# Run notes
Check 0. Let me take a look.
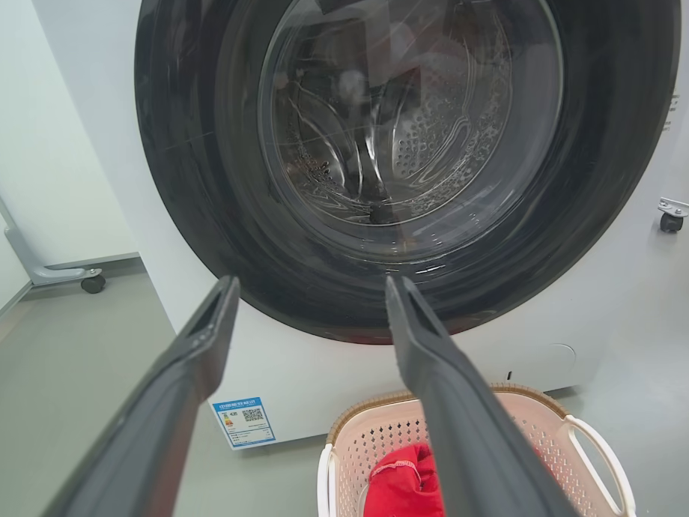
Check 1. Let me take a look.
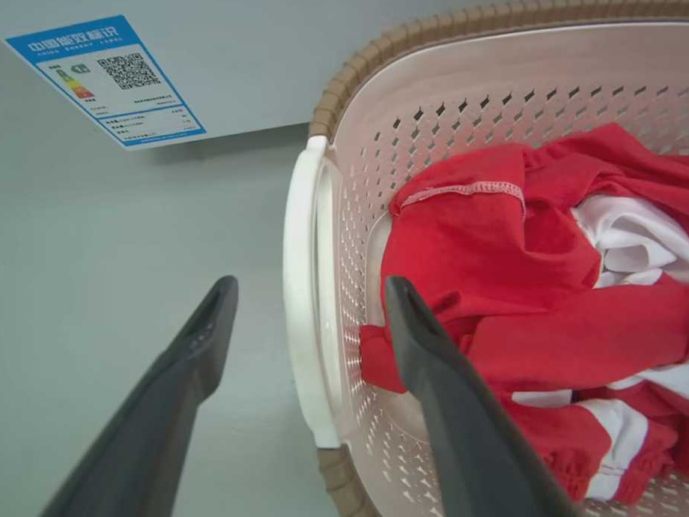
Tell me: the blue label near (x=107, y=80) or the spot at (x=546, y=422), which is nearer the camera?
the spot at (x=546, y=422)
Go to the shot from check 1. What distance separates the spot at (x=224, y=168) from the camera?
32.8 centimetres
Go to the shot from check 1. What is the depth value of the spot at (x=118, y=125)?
26.8 centimetres
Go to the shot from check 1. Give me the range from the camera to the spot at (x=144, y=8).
18.2 centimetres
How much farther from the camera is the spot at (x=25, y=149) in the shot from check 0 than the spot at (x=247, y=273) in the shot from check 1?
61.3 centimetres
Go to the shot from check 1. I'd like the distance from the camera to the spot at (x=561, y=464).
15.3 centimetres
